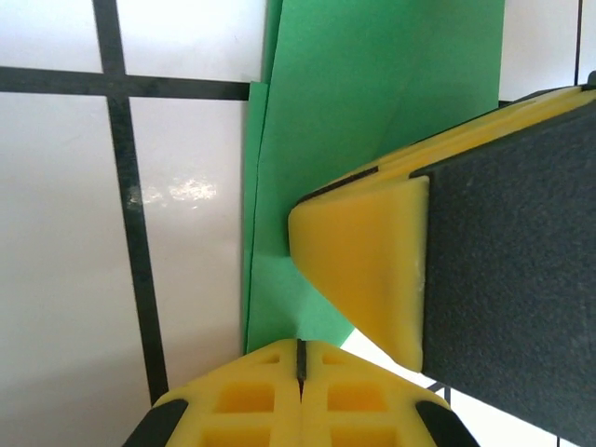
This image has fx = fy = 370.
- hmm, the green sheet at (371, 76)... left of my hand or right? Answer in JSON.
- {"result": "right"}
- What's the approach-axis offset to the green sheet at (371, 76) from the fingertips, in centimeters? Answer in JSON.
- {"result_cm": 4.0}
